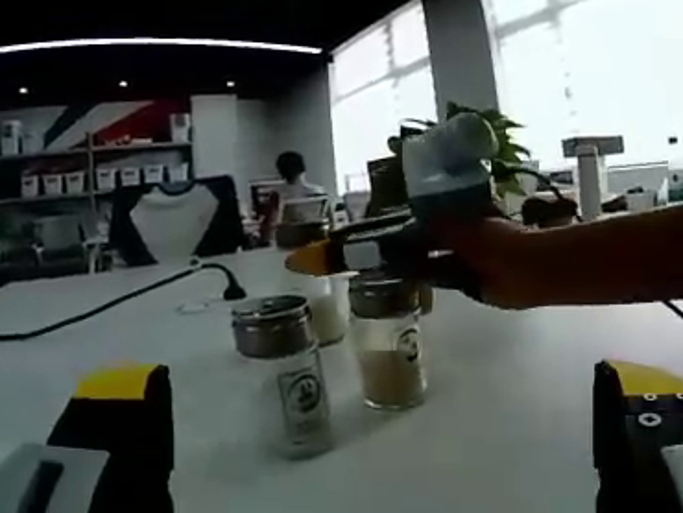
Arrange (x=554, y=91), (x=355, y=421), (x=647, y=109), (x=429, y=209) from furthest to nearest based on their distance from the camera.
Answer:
1. (x=554, y=91)
2. (x=647, y=109)
3. (x=429, y=209)
4. (x=355, y=421)

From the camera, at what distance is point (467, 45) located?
8.335 ft

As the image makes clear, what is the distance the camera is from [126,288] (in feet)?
2.37

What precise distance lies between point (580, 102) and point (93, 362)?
2.61 metres

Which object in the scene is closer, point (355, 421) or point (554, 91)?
point (355, 421)

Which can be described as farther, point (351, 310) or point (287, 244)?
point (287, 244)

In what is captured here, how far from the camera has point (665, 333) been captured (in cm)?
23.7

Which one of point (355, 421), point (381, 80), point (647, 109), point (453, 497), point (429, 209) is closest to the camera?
point (453, 497)

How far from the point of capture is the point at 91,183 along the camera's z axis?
3957 millimetres

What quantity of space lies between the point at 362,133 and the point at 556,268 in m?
3.95

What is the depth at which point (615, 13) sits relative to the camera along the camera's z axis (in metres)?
1.56

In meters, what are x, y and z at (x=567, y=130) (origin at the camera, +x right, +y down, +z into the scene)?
(1.446, -0.780, 2.086)

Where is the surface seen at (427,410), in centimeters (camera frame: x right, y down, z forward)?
(5.2, 10.1, 23.3)

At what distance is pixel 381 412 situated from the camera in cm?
24.1

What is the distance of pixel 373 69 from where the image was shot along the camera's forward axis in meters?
3.62

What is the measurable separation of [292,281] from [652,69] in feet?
7.79

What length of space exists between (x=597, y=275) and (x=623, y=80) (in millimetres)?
2335

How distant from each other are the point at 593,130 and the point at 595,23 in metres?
0.71

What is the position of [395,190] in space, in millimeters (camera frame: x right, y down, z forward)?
(159, -191, 1117)

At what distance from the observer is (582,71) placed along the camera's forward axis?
74.18 inches

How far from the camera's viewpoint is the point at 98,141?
4199mm

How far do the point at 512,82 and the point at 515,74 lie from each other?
6.3 cm

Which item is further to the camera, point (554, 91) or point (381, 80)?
point (381, 80)
